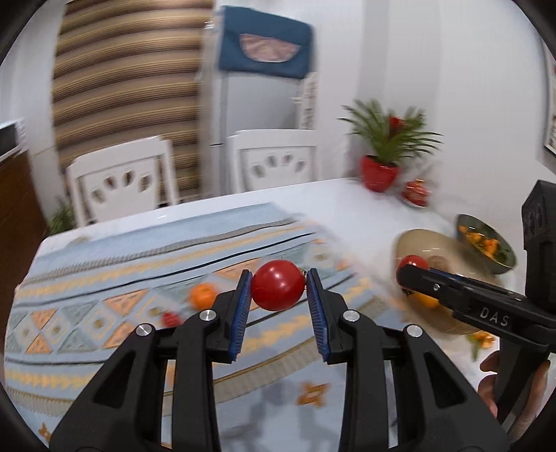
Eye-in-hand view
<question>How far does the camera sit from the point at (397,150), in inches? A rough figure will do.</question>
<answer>Close to 25 inches.</answer>
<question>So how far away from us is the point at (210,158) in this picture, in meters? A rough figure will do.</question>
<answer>I'd estimate 1.15 meters.</answer>
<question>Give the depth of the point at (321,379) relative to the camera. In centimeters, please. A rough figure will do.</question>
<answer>It's 20 centimeters away.</answer>
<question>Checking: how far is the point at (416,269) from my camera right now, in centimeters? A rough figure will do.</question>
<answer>I'd say 14 centimeters.</answer>
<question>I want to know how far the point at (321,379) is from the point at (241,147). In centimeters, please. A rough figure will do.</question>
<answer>Around 65 centimeters.</answer>
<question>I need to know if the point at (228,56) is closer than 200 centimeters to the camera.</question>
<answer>Yes</answer>
